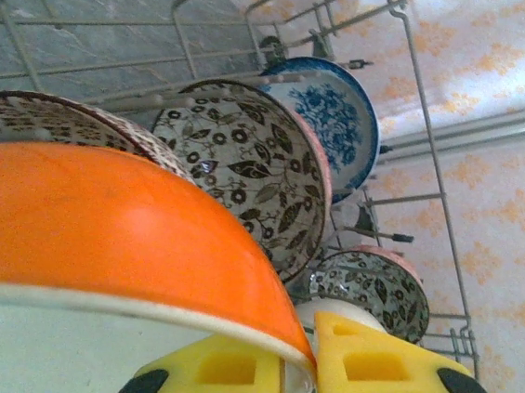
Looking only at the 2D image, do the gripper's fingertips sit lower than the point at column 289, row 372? no
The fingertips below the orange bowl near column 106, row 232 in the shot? yes
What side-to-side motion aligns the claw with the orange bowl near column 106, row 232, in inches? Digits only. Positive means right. -1.2
